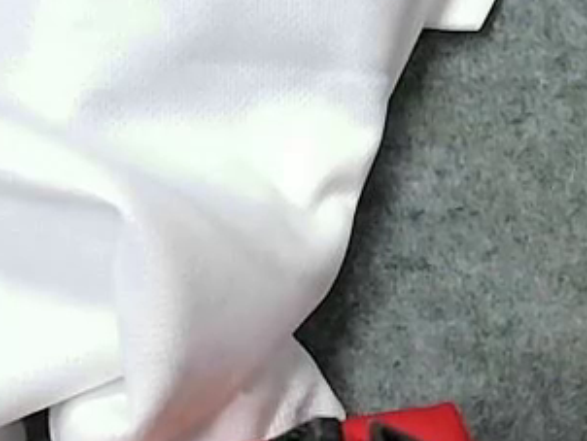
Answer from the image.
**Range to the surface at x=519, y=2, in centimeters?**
Somewhere near 25.3 cm.

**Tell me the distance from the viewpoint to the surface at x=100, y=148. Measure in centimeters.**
Roughly 19.1 cm from the viewpoint.

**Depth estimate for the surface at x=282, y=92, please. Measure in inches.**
Approximately 8.2 in.

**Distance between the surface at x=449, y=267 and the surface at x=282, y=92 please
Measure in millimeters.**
They're about 64 mm apart.

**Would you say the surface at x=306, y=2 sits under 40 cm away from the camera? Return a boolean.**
true

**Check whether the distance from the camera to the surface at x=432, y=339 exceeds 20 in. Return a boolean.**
false

